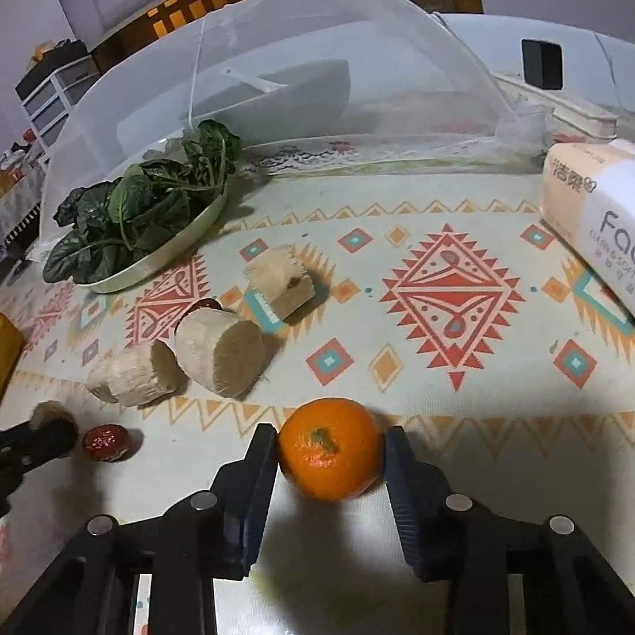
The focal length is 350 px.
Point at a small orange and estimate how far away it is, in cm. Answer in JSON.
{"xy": [330, 445], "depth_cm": 10.3}
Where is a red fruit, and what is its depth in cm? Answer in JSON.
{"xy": [107, 442], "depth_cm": 14.4}
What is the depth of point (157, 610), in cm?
4.4
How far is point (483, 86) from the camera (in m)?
0.189
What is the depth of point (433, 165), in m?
0.236
